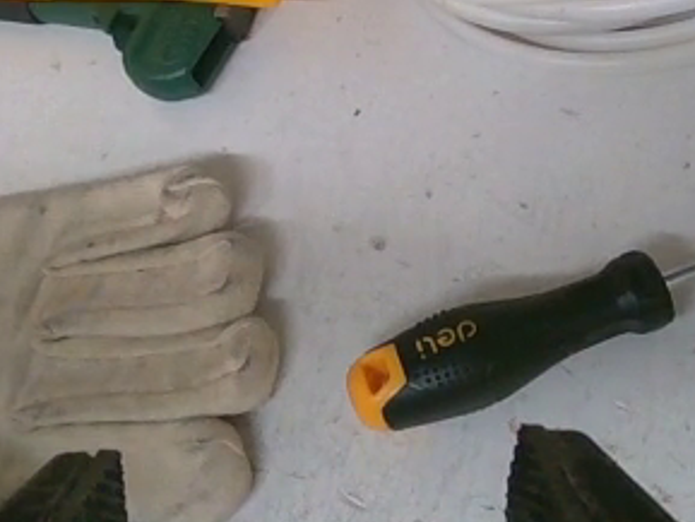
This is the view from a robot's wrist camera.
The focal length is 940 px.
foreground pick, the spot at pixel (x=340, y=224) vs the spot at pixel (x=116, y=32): the spot at pixel (x=340, y=224)
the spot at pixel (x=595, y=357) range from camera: 28.9 centimeters
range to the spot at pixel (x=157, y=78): 37.5 centimeters
